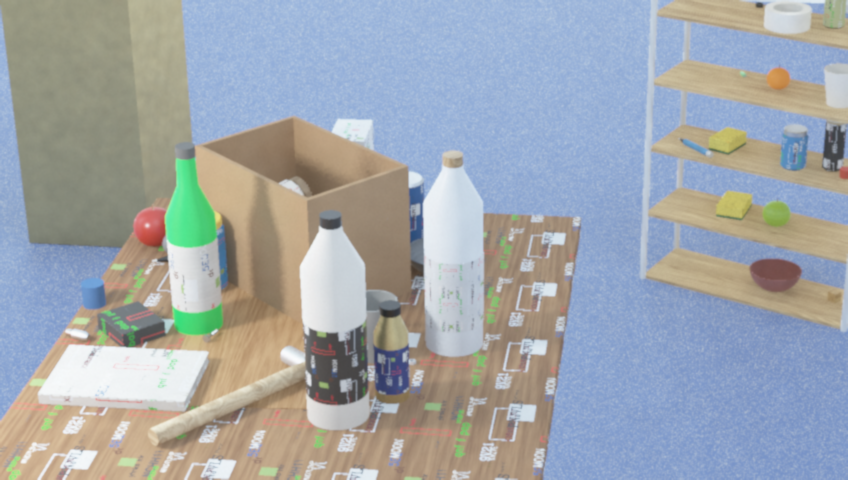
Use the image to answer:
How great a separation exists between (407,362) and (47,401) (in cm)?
52.3

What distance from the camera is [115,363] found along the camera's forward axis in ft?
8.506

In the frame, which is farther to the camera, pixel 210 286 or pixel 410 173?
pixel 410 173

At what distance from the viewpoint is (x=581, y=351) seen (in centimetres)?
442.6

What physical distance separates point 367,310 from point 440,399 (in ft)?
0.706

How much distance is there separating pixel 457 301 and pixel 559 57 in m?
3.980

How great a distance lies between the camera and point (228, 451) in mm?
2398

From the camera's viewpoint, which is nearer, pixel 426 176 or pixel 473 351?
pixel 473 351

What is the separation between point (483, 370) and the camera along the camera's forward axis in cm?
259.2

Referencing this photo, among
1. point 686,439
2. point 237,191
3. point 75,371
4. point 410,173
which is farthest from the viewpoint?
point 686,439

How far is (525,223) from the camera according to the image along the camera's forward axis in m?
3.065

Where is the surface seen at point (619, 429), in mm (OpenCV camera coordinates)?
(457, 443, 4081)

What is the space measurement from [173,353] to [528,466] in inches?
23.48

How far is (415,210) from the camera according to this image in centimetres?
294.1

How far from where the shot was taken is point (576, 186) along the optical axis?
17.649 feet

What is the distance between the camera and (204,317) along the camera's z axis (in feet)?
8.837

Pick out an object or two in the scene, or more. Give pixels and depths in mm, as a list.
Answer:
- cylinder (93, 293): 2778 mm
- box (131, 325): 2681 mm

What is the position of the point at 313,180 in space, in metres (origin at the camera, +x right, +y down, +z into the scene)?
(-0.186, -0.100, 2.942)
